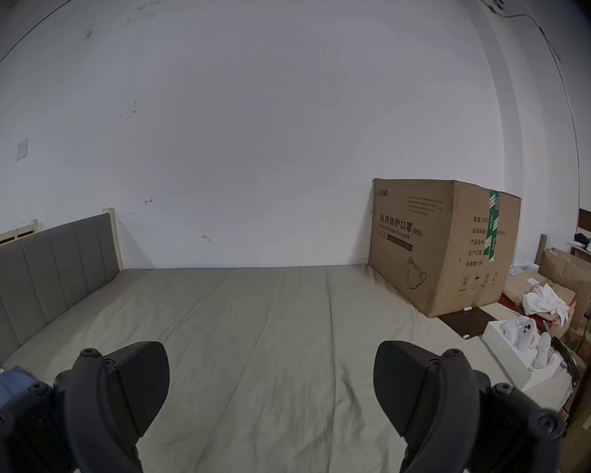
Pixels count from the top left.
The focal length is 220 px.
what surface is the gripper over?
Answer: A bed with a greenish-beige sheet
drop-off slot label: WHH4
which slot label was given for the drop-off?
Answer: The drop-off slot label is WHH4.
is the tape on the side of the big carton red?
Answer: No, it's green.
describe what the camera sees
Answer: Two dark gripper fingers reach over a bed with a plain greenish-beige sheet and a grey padded headboard on the left, with a large cardboard box and some clutter on the right against a white wall.
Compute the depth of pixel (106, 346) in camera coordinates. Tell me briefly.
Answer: 42.8 cm or so.
